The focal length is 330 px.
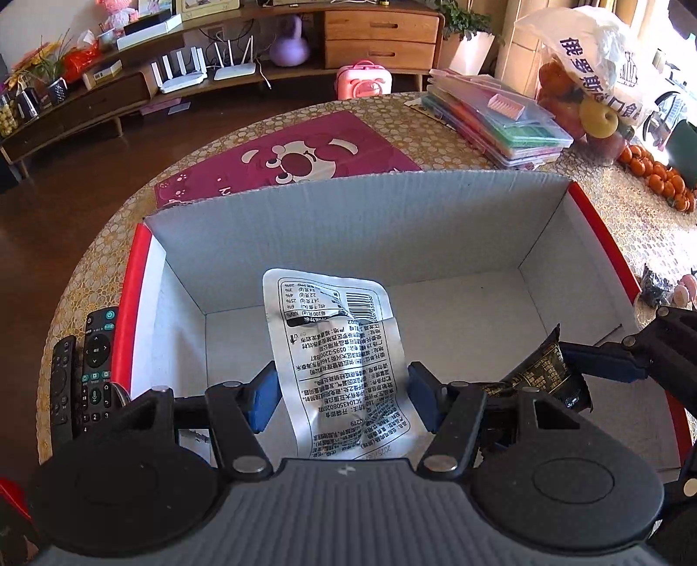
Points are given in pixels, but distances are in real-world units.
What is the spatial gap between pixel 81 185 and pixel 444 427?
69.10 inches

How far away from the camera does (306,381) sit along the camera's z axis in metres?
0.138

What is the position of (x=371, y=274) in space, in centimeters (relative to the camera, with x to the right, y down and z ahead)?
(1.9, -1.1, 23.6)

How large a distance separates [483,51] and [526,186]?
159.2cm

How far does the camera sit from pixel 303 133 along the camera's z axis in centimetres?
34.2

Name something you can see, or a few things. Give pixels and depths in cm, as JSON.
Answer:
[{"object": "round table", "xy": [428, 145], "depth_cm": 36.6}, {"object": "dark red mat", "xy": [296, 157], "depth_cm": 31.7}, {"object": "big box", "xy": [349, 218], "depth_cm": 18.6}, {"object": "silver packet", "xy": [335, 362], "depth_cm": 14.2}]

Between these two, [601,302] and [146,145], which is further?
[146,145]

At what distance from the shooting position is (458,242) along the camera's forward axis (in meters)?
0.221

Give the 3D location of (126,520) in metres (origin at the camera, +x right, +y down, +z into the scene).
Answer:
(-0.039, 0.041, 0.037)

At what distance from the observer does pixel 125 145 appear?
125.1 cm

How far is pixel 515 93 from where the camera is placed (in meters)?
0.370

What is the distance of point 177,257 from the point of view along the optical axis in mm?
183

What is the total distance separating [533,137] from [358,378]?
359 mm

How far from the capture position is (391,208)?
0.606ft

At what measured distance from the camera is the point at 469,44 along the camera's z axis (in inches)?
43.37

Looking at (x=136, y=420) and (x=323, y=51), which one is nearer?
(x=136, y=420)

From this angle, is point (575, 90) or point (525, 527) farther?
point (575, 90)

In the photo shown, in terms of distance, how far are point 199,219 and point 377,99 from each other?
0.387 meters
